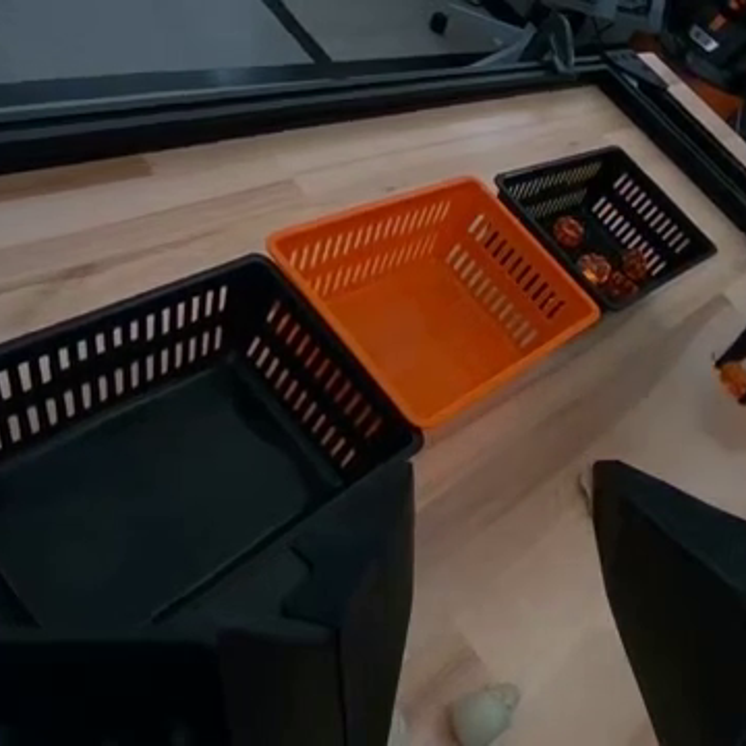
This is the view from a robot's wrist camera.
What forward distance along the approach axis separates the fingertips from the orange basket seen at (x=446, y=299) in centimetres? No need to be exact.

30 centimeters

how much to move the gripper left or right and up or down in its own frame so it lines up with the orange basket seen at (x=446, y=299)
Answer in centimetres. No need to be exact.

left: 2 centimeters and down: 4 centimeters

